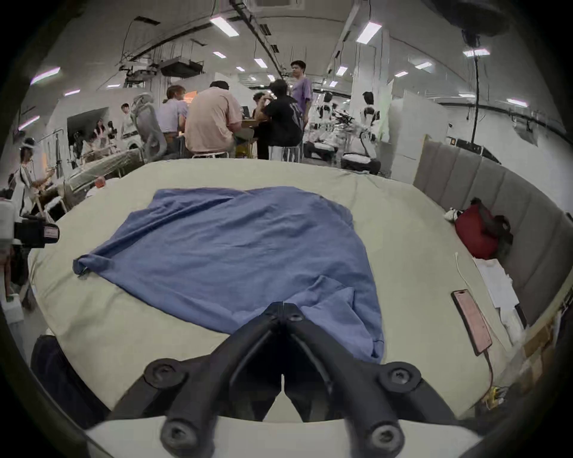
How far away does the surface at [305, 156] sit from the point where this was shot (centimeters)? Roughly is fine. Write numbers in words. -> Three hundred fifty-four centimetres.
How far away does the surface at [245, 347] sit from the point where this was shot (centimeters)? Roughly is fine. Write numbers in words. -> Six centimetres.
How far away does the surface at [222, 201] sit from the point where this was shot (centimeters)? Roughly is fine. Write numbers in words. -> Forty-eight centimetres.
How far away does the surface at [328, 87] sit from the point where this was shot (centimeters)? Roughly is fine. Write numbers in words. -> Five hundred fifty-two centimetres.
How far away does the surface at [161, 348] sit from the point where this was shot (centimeters)? Roughly is fine. Write numbers in words. -> Fourteen centimetres.
How far away does the surface at [226, 289] sit from the point where this was shot (centimeters)? Roughly is fine. Write numbers in words. -> Twenty-four centimetres.
